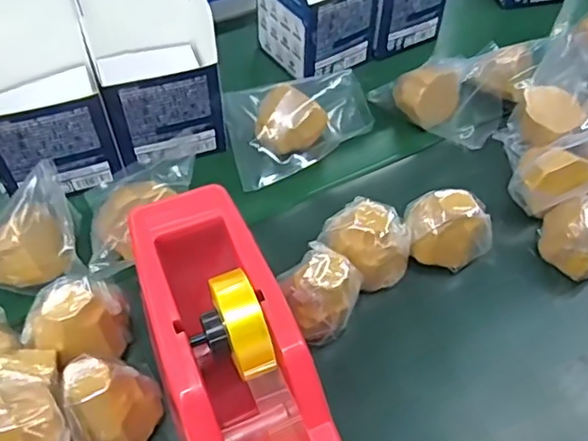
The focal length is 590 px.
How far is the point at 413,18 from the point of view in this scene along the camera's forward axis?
0.554m

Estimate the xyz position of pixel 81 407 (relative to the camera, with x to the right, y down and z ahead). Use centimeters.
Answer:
(-10.7, 9.6, 31.9)

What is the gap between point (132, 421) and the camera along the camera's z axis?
33.7 cm

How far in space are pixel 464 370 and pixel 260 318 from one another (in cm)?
17.7

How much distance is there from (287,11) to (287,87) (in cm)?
8.3

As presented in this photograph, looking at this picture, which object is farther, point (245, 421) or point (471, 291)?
point (471, 291)

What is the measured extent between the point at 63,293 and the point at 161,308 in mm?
77

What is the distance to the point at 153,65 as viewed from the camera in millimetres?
487

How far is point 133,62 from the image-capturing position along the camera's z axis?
1.593ft

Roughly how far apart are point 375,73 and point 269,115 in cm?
15.3

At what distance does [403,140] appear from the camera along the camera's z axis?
1.764 ft

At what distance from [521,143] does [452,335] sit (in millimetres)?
186

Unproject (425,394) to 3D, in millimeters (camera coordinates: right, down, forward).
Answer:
(91, 118, 398)

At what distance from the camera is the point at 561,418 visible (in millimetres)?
367

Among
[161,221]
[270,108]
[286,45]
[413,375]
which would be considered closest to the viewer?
[161,221]

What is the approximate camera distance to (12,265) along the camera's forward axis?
385 millimetres

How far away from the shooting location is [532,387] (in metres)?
0.382

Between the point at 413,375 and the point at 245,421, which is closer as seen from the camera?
the point at 245,421

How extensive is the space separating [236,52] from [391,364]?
0.335 m

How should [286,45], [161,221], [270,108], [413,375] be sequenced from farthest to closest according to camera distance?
[286,45] > [270,108] > [413,375] > [161,221]

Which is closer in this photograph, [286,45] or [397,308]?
[397,308]

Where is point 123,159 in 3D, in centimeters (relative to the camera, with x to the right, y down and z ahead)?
(-12.7, -4.7, 46.8)

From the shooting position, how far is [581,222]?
39.3cm
